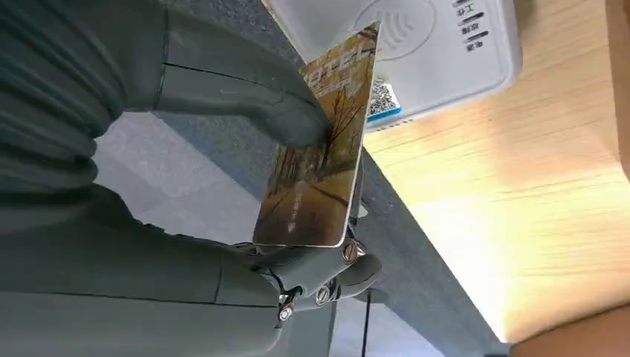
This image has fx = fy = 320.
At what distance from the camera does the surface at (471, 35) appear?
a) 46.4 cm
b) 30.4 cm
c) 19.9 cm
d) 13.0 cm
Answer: d
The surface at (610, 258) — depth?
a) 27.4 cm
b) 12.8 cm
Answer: a
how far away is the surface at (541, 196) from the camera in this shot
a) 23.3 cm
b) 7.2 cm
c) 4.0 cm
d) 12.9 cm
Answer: a
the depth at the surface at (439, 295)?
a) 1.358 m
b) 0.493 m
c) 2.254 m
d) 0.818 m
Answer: c
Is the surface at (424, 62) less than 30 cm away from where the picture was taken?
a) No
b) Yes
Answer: b
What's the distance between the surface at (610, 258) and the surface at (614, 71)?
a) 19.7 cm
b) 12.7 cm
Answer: a
